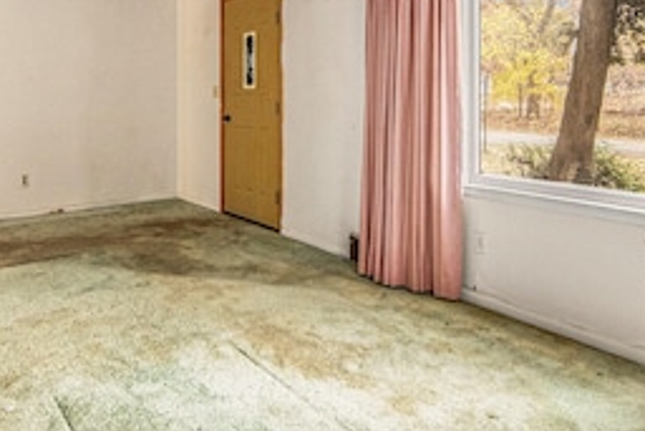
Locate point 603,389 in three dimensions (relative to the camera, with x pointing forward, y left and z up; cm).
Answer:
(254, -108, -63)

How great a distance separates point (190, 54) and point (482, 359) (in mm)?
4466

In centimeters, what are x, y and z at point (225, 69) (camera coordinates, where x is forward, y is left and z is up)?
(546, 94, 143)

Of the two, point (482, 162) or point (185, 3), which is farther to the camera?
point (185, 3)

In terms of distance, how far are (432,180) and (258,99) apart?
223 cm

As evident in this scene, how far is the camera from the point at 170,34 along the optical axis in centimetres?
605

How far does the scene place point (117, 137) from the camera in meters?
5.94

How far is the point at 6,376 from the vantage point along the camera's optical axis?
2512 mm

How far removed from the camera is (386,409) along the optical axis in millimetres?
2364

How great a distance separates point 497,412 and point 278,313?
1250 millimetres

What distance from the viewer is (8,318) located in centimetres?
309

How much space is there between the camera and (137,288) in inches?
141

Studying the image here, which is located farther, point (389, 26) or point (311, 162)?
point (311, 162)

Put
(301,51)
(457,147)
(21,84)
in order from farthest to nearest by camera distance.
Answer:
(21,84)
(301,51)
(457,147)

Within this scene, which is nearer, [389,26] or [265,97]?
[389,26]

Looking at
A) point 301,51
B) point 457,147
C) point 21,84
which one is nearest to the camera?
point 457,147

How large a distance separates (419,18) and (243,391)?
213 centimetres

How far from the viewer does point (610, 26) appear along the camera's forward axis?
278cm

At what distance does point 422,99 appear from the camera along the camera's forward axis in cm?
332

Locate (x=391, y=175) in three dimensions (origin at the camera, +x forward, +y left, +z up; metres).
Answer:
(3.57, -0.40, 0.27)

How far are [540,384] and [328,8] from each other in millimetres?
2773

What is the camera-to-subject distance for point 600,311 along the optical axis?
9.44 feet

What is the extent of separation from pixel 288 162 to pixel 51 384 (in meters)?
2.67
